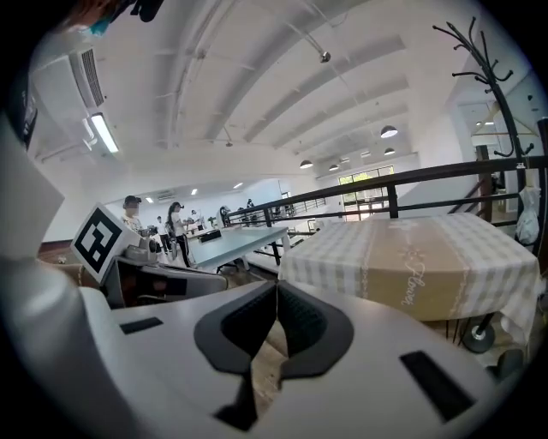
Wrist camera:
### I'd like the distance from the camera to point (272, 136).
(A) 0.92 m (B) 4.42 m (C) 0.42 m (D) 2.01 m
B

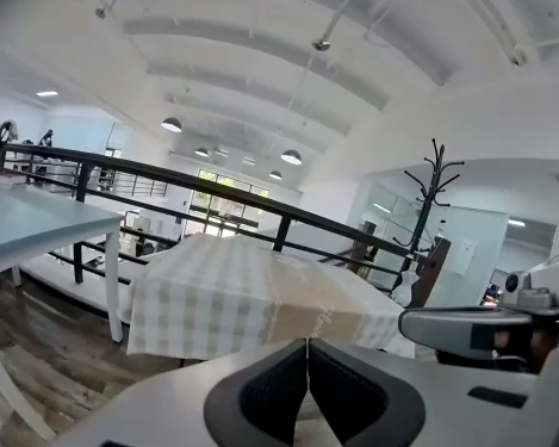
### I'd like the distance from the camera to the tablecloth @ (224, 297).
(A) 0.44 m (B) 0.20 m
A

